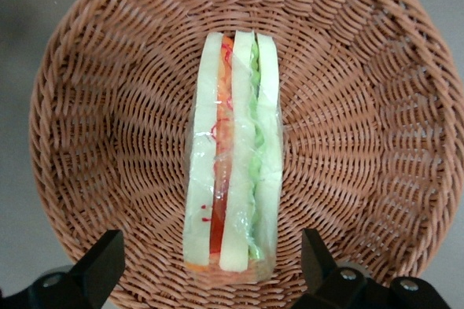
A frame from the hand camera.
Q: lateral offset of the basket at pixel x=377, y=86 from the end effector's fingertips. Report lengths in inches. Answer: 4.1 right
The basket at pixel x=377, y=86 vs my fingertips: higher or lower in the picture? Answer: higher
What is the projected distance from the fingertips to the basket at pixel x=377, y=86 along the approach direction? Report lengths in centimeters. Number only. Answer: 7.6
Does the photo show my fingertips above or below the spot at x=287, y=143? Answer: below
